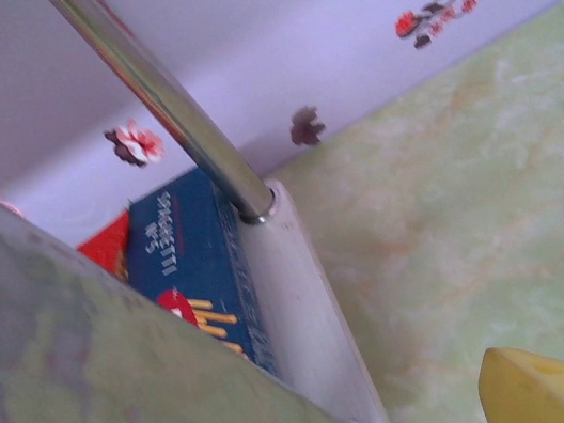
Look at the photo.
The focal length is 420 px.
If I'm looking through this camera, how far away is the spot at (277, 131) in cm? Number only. 37.0
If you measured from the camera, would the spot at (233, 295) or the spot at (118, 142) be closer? spot at (233, 295)
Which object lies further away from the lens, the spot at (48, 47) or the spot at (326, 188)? spot at (326, 188)
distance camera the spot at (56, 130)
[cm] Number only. 31.9
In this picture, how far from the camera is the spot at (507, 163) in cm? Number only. 28.9
